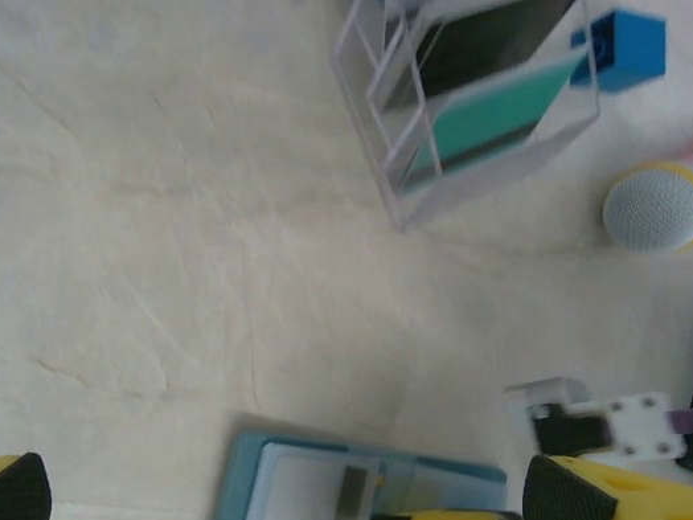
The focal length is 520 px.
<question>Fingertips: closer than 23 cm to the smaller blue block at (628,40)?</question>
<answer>No</answer>
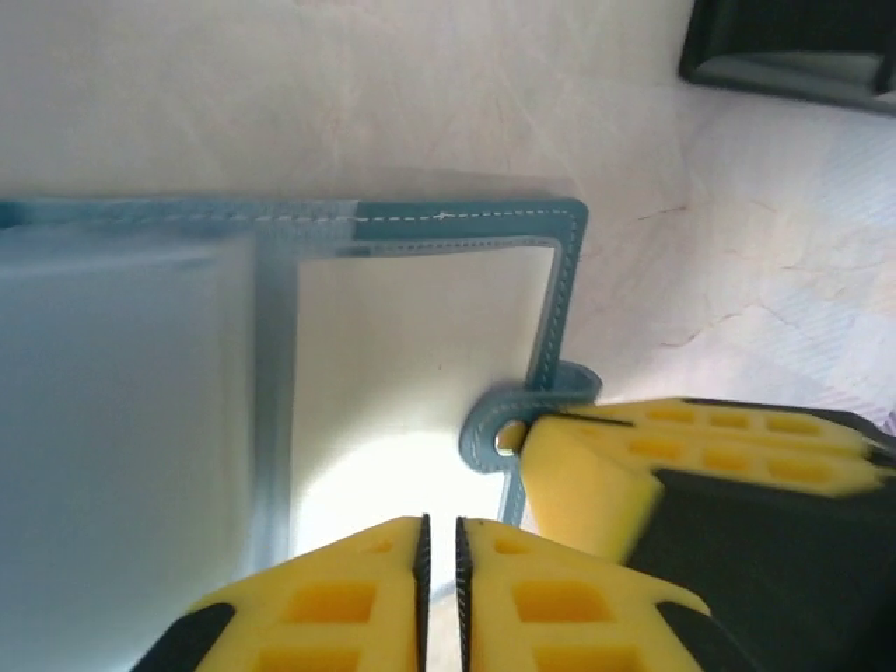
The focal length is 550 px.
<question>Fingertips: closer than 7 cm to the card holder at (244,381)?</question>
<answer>Yes</answer>
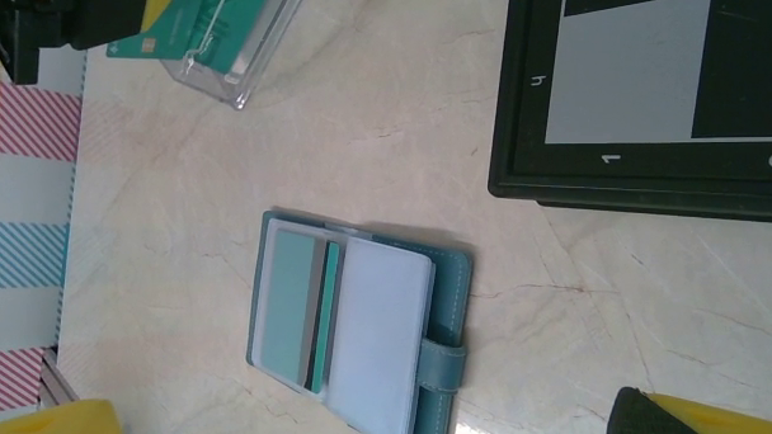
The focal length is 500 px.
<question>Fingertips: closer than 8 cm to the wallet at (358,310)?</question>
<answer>No</answer>
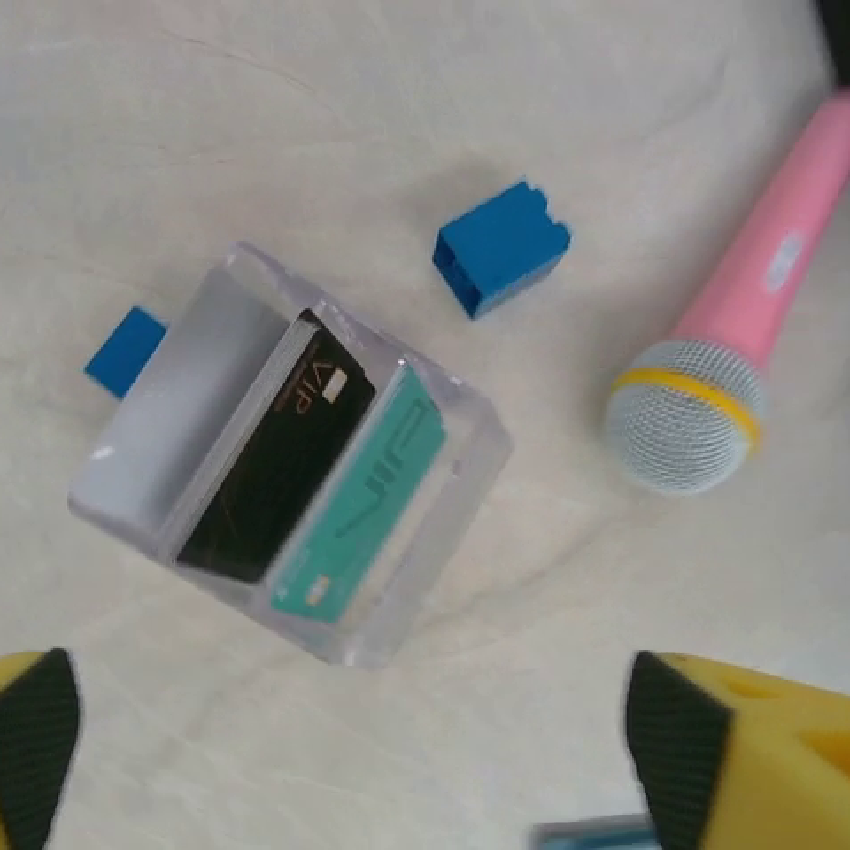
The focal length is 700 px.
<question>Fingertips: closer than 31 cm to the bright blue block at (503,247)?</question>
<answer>Yes</answer>
